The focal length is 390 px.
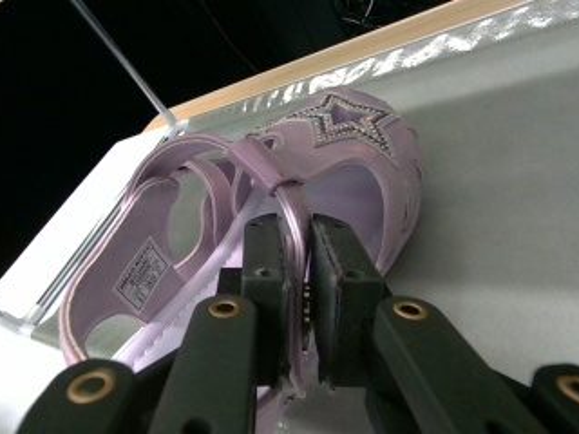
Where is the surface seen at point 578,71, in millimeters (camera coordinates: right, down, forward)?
(135, -68, 196)

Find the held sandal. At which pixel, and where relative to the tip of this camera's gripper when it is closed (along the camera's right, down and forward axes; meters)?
[295, 225], offset (0.003, -0.004, -0.008)

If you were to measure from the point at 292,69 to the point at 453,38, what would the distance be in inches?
6.32

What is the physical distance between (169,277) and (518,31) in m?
0.236

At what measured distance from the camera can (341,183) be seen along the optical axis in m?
0.155

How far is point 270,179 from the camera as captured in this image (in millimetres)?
115

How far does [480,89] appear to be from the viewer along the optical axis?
22.2 cm

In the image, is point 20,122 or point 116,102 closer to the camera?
point 20,122

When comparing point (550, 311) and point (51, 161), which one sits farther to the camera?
point (51, 161)

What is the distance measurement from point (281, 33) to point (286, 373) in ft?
4.666

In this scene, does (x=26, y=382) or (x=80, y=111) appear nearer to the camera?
(x=26, y=382)

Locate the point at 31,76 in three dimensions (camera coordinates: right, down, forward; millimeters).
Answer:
(-636, -347, 912)

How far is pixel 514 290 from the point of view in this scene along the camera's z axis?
5.71 inches

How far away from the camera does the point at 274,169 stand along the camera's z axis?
11.7cm

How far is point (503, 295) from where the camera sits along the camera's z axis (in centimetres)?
14.6

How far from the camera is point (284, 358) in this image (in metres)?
0.082

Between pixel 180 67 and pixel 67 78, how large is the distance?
39.2 cm

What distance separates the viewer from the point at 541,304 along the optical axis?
13.8cm
